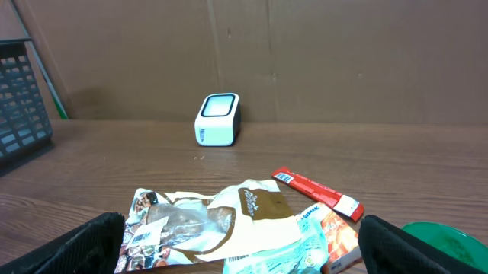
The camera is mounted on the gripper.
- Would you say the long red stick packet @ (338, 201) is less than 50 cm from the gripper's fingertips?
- Yes
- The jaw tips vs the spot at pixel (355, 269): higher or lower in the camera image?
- Higher
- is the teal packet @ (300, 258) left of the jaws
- No
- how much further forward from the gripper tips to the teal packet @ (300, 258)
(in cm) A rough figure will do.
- Approximately 10 cm
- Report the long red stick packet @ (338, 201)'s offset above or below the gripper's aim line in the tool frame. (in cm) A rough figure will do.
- Down 15 cm
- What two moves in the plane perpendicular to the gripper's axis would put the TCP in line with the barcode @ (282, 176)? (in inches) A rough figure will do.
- Right 3 in / down 7 in
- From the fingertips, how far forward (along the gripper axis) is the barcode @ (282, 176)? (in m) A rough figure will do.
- Approximately 0.28 m
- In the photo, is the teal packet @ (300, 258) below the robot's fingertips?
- Yes
